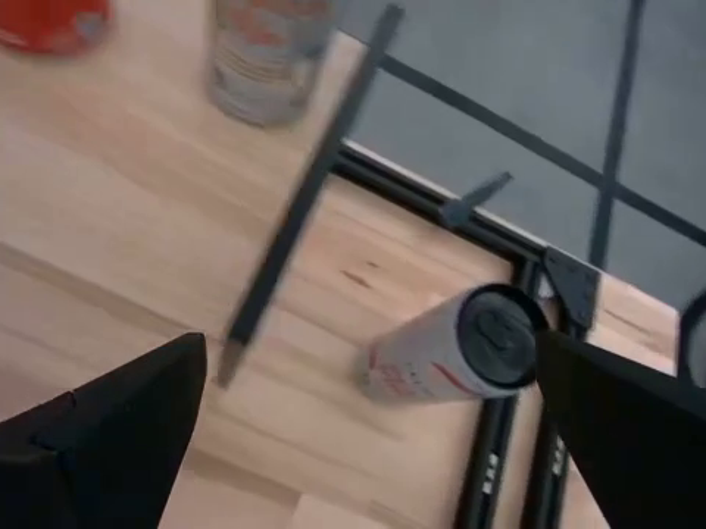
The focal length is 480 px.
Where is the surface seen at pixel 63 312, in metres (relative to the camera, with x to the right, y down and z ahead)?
(-0.201, 0.033, 0.319)

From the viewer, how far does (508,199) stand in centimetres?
161.7

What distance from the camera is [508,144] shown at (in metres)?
1.708

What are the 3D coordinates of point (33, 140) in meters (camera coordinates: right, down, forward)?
(-0.146, -0.056, 0.208)

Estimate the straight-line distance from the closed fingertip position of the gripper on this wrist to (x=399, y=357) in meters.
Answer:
0.191

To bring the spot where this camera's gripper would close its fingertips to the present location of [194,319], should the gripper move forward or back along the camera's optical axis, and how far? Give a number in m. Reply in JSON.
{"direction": "forward", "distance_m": 0.097}

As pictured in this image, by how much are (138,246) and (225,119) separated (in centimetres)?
8.1

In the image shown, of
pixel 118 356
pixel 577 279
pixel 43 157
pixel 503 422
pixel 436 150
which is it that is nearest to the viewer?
pixel 43 157

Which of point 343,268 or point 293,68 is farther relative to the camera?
point 343,268

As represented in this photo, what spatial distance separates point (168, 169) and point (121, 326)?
15.6cm

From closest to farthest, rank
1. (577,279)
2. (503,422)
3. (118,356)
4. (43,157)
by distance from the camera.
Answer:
(43,157), (118,356), (503,422), (577,279)

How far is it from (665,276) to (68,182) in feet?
6.460

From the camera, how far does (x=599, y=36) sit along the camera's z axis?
2119mm

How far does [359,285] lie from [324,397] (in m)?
0.095

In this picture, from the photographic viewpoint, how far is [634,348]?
0.471m

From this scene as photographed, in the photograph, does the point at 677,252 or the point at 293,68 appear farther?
the point at 677,252

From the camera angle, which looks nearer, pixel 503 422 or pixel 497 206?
pixel 503 422

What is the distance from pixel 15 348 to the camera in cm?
30.2

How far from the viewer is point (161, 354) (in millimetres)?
88

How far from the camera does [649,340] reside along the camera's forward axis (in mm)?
481

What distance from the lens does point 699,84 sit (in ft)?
7.377

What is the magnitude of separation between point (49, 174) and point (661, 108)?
246.7 cm

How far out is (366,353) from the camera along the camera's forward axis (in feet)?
1.214

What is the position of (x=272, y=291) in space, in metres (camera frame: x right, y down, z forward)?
(-0.032, 0.011, 0.188)

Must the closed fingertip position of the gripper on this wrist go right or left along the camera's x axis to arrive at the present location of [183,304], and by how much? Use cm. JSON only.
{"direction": "left", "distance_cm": 8.1}

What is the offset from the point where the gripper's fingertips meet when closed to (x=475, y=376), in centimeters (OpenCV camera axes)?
(5.4, 3.5, 12.3)

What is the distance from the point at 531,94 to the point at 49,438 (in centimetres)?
204.0
